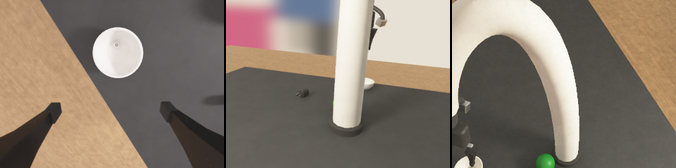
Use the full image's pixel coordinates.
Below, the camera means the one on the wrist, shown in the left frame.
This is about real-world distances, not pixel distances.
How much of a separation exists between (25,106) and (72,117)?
0.528 meters

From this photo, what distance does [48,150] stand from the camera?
172.4 centimetres

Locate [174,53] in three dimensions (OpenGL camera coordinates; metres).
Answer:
(0.111, 0.054, -0.234)

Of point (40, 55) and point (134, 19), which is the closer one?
point (134, 19)

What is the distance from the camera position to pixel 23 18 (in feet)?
3.442

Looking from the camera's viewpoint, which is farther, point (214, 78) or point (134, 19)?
point (214, 78)

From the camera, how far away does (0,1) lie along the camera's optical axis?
1014 mm

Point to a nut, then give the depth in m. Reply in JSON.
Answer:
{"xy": [115, 46], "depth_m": 0.231}

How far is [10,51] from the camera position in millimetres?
1183

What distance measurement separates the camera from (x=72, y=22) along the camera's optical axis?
230 mm

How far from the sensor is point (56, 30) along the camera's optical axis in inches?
41.63

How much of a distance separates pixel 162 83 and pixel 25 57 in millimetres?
1308

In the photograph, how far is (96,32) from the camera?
9.18 inches

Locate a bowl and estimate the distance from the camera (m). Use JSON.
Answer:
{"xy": [119, 56], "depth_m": 0.243}

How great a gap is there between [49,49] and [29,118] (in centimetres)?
90.3

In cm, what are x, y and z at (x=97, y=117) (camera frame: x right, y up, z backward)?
(-15.4, -35.2, -139.2)

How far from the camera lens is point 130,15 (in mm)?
216

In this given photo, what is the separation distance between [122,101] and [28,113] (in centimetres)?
156.3

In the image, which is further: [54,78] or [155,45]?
[54,78]
